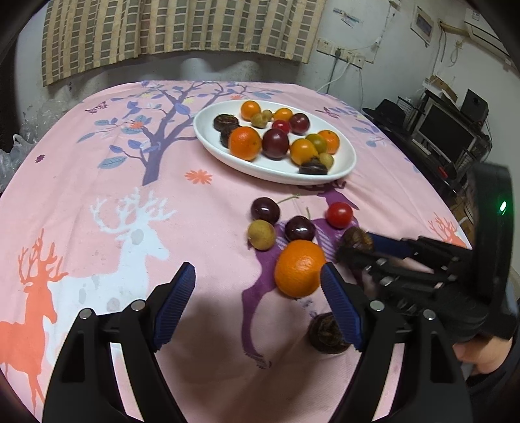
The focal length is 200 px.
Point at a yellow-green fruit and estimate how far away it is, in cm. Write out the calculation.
Position in the image: (260, 231)
Endpoints: (258, 249), (264, 220)
Apparent size = √((264 - 258)² + (249 - 220)²) = 30 px
Physical size ≈ 2.6 cm
Distance = focal length · physical size / apparent size = 200 · 2.6 / 30 = 17.3 cm
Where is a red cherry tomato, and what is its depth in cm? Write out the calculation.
Position in the image: (340, 213)
Endpoints: (334, 227), (344, 202)
Apparent size = √((344 - 334)² + (227 - 202)²) = 27 px
Physical size ≈ 2.9 cm
Distance = focal length · physical size / apparent size = 200 · 2.9 / 27 = 21.5 cm
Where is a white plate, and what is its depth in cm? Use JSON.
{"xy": [275, 170], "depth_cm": 20.3}
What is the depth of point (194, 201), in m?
0.20
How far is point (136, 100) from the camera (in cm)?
35.0
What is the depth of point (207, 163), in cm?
24.8
